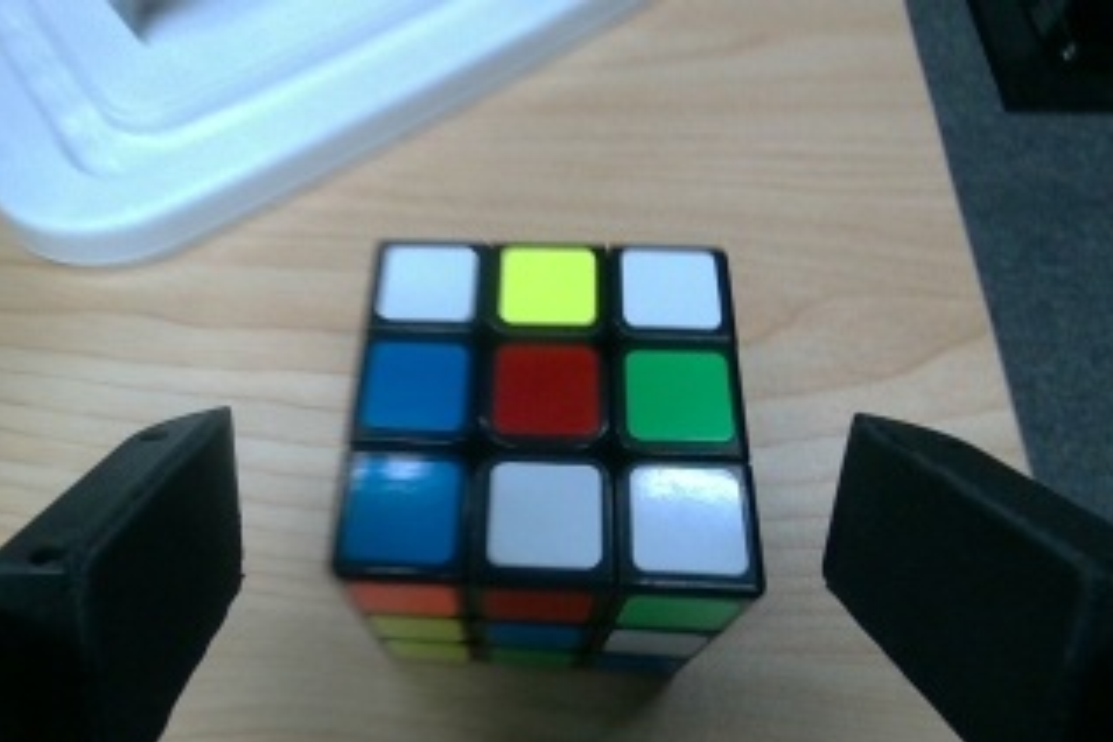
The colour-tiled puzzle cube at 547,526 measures five centimetres across.
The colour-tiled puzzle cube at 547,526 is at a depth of ten centimetres.
